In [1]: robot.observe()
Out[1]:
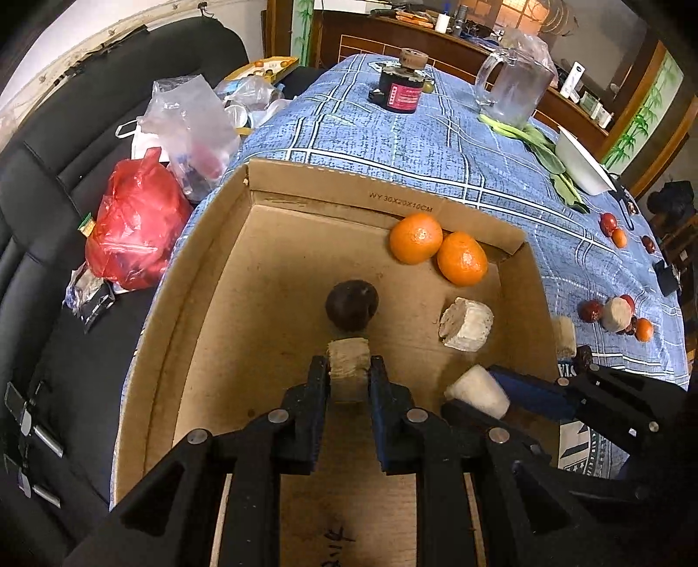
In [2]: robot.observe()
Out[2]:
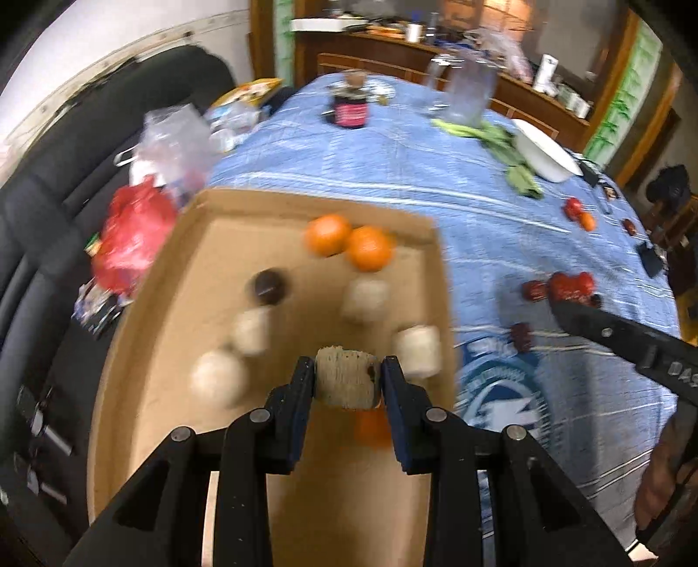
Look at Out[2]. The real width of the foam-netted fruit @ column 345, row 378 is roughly 2.6 cm.
